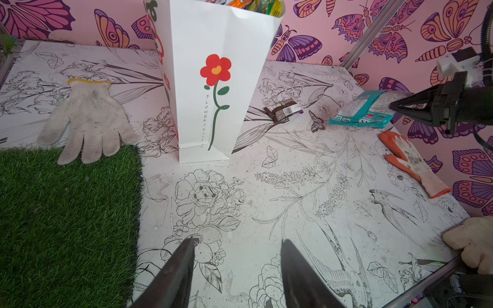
[request] With the white glove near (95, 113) as the goal, is the required motion of the white paper bag near (213, 40) to the left or to the right in the image?
[reply] left
[request] If the robot picked up the white glove and carried it to the white paper bag near (213, 40), would that object end up farther from the camera or closer to it than where it started?
[reply] closer
[request] is the white glove down or up from the white paper bag near (213, 40) in the photo? one word answer
[reply] down
